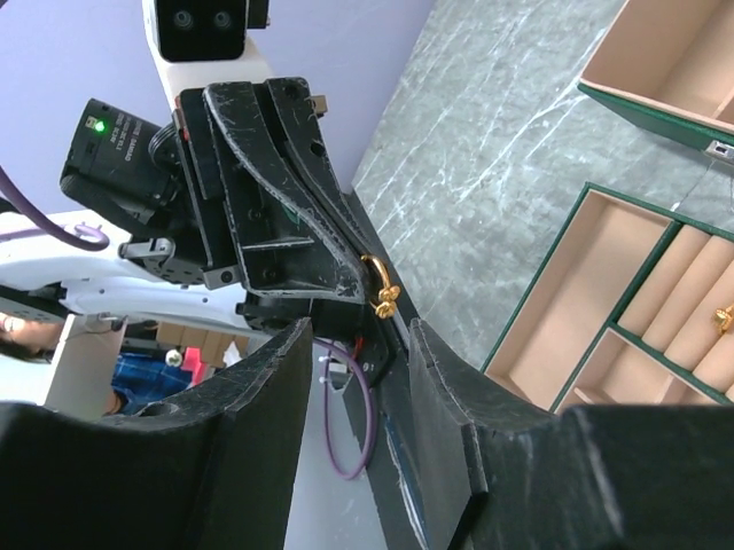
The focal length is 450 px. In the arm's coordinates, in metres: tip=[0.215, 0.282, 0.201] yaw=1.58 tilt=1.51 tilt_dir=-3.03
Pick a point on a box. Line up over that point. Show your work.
Box: pixel (613, 325)
Where the gripper would land: (687, 408)
Offset right in the picture ≈ -0.013 m
Offset up in the picture ≈ 0.045 m
Picture right, in the arm's axes = (cos(yaw), sin(yaw)) = (cos(1.58), sin(1.58)) = (-0.009, 1.000)
Picture up, in the arm's axes = (-sin(yaw), cos(yaw)) = (-1.000, -0.009)
Move = offset right * picture right + offset up * picture up = -0.013 * (-0.009, 1.000) + 0.045 * (-1.000, -0.009) = (-0.045, -0.013) m
Goal = tip + move = (0.215, 0.282) + (-0.045, -0.013) = (0.170, 0.269) m
Length of the move = sqrt((-0.045)^2 + (-0.013)^2) = 0.047 m
Already lined up (within 0.02 m)? 0.047 >= 0.02, so no
